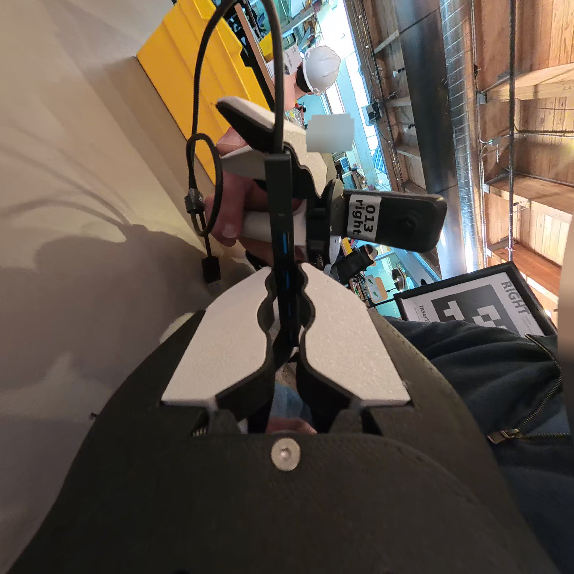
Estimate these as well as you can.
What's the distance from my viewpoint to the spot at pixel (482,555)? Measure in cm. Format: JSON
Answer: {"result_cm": 4}
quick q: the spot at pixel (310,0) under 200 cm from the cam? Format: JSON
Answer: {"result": false}
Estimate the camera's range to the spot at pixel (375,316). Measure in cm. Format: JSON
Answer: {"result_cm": 9}
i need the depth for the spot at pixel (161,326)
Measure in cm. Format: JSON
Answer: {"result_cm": 18}
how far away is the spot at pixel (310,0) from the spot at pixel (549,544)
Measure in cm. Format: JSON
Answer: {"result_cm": 765}
